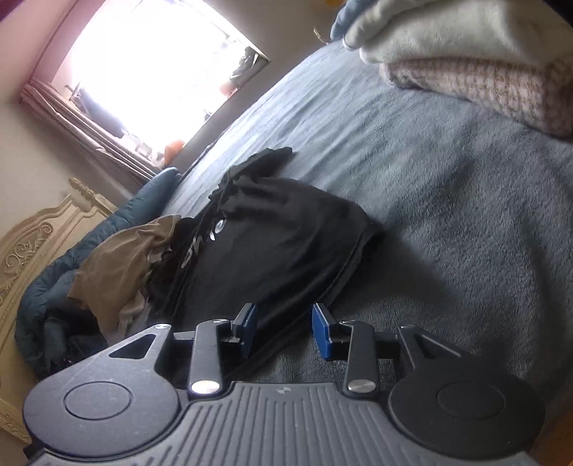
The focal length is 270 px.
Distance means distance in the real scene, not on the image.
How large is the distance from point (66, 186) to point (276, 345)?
7.869 feet

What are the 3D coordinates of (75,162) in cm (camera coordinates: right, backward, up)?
(-195.4, -184.5, 78.9)

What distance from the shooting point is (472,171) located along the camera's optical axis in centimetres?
16.0

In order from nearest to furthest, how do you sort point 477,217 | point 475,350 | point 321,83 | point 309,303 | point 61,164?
1. point 475,350
2. point 477,217
3. point 309,303
4. point 321,83
5. point 61,164

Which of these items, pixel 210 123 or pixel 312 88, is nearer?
pixel 312 88

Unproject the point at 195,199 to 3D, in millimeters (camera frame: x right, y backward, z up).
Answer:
(-303, -867, 163)

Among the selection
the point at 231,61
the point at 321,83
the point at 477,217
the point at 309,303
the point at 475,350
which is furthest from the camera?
the point at 231,61

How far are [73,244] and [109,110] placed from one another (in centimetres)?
150.7

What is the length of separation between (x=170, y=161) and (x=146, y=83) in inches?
38.95

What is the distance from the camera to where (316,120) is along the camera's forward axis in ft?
1.544

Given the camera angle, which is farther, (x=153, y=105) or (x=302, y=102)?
(x=153, y=105)

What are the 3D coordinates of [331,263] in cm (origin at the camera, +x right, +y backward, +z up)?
(3.7, -21.0, -1.3)

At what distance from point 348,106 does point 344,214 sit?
285 mm

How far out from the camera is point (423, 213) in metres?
0.178

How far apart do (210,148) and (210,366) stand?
1.566 metres

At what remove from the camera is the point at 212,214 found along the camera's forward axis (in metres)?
0.530

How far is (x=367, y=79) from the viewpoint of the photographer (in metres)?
0.419

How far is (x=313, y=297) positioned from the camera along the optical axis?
0.689 feet

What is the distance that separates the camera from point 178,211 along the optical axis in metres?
0.985

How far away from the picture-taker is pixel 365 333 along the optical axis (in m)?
0.087

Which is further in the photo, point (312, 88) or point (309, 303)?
point (312, 88)

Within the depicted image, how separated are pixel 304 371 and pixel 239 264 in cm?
18.4

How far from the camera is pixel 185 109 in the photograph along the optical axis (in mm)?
2442
